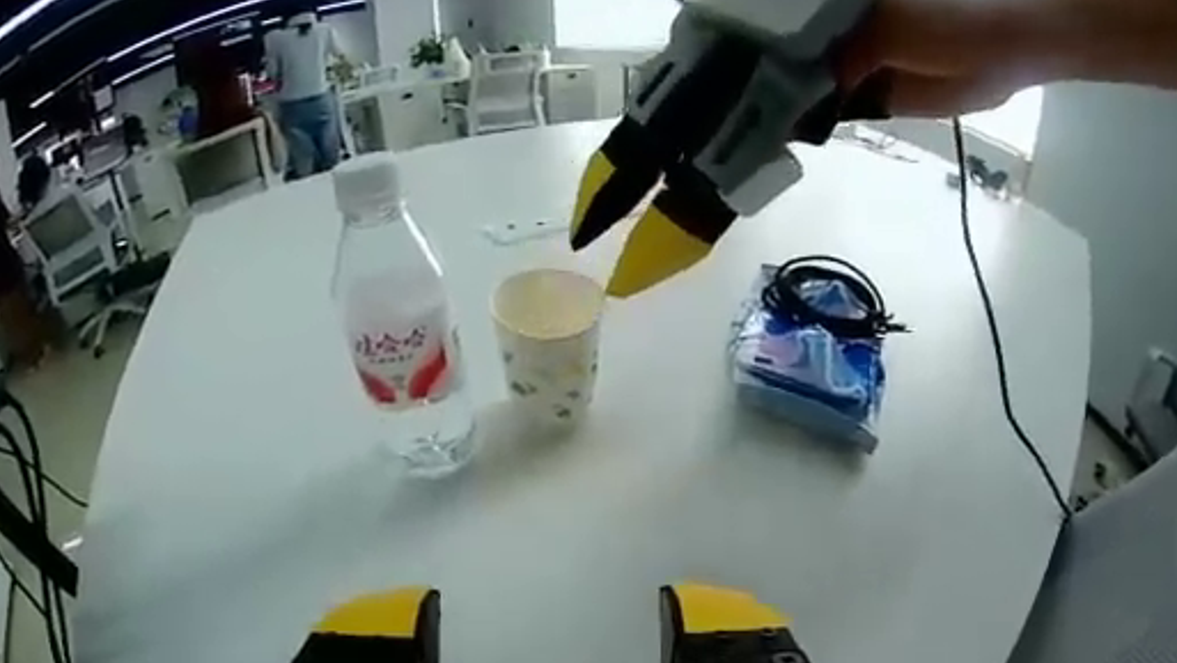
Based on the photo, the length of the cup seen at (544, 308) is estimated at 9.2 cm.
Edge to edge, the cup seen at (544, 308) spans 5.2 cm.
